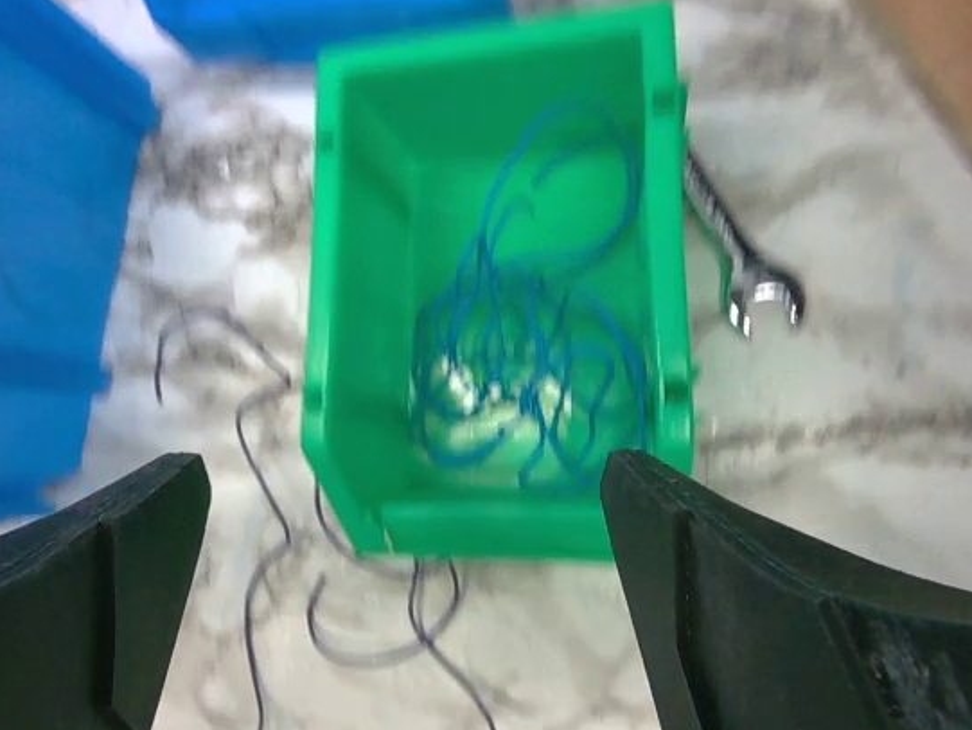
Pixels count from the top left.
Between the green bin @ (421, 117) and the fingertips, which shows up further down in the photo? The fingertips are further down in the photo.
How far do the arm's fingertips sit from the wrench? The straight-line distance between the gripper tips and the wrench is 18.6 centimeters.
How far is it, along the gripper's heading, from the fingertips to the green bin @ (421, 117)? In the pointing direction, the distance still to close between the jaws and the green bin is 16.9 centimeters.
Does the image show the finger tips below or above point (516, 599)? The finger tips appear above point (516, 599) in the image.
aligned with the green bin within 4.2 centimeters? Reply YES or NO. YES
